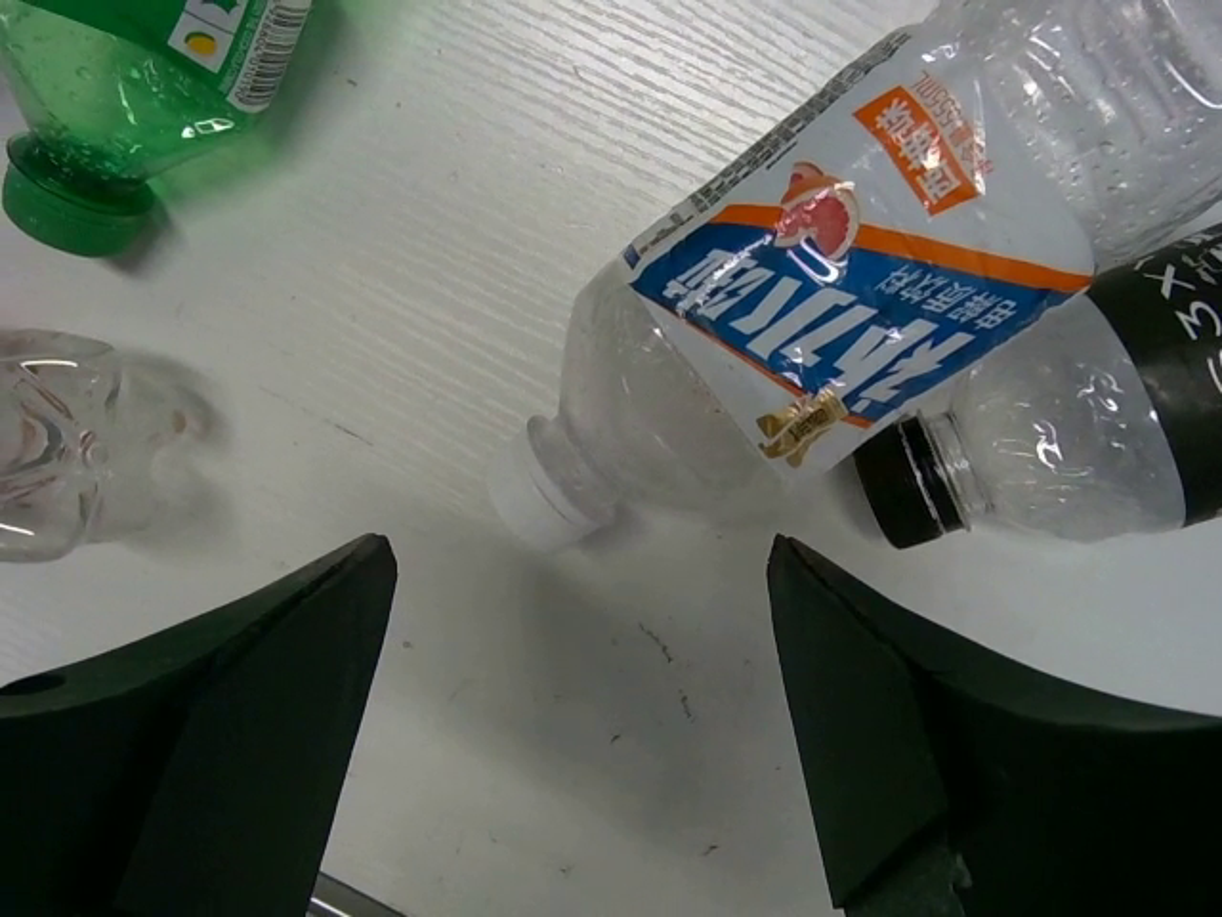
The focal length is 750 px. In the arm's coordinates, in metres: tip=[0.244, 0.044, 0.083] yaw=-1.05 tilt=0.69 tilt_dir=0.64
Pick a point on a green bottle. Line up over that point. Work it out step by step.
Green bottle: pixel (128, 86)
Where the gripper would land: (596, 517)
Offset right in the picture ≈ -0.111 m
Offset up in the picture ≈ 0.100 m
Picture right, in the arm's axes = (cos(yaw), sin(yaw)) = (cos(-1.05), sin(-1.05)) = (0.498, -0.867)
Picture up, in the arm's axes = (-sin(yaw), cos(yaw)) = (0.867, 0.498)
Move = offset right * picture right + offset up * picture up = -0.111 * (0.498, -0.867) + 0.100 * (0.867, 0.498) = (0.031, 0.146) m
Target = tip + move = (0.244, 0.044) + (0.031, 0.146) = (0.275, 0.190) m
Length of the move = sqrt(0.031^2 + 0.146^2) = 0.149 m
Lined up before the move (within 0.02 m)? 0.149 >= 0.02, so no
